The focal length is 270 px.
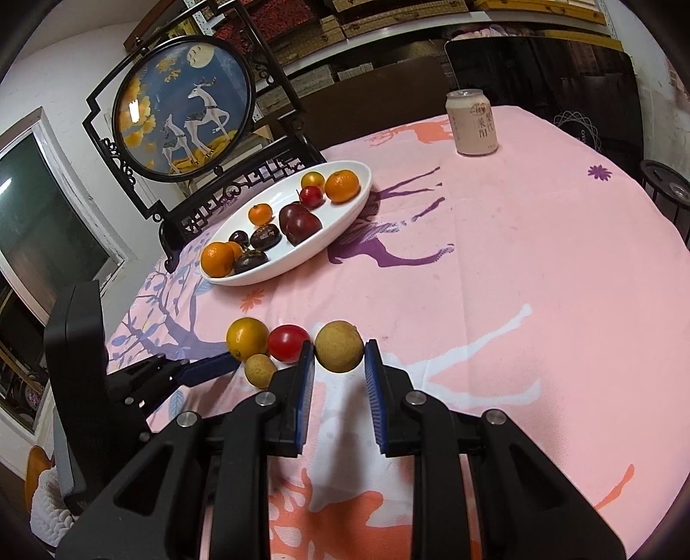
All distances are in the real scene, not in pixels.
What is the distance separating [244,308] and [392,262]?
0.160 meters

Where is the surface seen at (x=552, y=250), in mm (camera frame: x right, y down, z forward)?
(163, -24, 157)

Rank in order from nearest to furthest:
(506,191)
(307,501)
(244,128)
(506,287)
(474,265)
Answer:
(307,501) → (506,287) → (474,265) → (506,191) → (244,128)

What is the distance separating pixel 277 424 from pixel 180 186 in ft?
5.583

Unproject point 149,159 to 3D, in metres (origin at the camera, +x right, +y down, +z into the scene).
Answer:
(-0.384, -0.244, 0.386)

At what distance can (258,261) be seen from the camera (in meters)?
0.275

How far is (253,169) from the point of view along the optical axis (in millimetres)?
471

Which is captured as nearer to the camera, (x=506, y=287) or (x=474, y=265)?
(x=506, y=287)

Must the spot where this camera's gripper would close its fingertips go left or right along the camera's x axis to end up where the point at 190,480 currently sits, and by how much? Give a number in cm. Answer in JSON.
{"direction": "left", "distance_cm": 3.8}

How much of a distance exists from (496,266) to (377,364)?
0.133m

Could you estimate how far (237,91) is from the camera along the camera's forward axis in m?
0.372

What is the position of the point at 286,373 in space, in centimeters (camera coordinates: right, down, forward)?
(-2.1, 3.5, 9.5)

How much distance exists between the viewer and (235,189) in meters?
0.494

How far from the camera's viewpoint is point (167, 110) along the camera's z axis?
1.133ft

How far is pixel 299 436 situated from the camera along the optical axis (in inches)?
2.59

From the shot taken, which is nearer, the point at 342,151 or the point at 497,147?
the point at 497,147

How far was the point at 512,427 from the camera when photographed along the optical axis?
0.057 meters

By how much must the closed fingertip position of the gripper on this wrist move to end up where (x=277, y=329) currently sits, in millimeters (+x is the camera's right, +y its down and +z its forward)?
(-48, -1, 61)

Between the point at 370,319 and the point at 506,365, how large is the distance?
0.339 ft

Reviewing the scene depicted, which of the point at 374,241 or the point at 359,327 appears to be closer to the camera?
the point at 359,327

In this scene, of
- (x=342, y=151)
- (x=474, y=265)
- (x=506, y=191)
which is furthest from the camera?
(x=342, y=151)

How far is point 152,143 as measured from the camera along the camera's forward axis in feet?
1.216

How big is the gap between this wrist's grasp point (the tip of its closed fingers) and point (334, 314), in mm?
85

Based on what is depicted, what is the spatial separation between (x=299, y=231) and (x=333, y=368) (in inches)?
6.69

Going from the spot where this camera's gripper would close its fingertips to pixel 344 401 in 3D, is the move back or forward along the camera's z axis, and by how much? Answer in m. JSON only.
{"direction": "forward", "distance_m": 0.028}

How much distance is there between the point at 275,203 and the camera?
0.419 meters

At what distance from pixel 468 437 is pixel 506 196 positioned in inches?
9.56
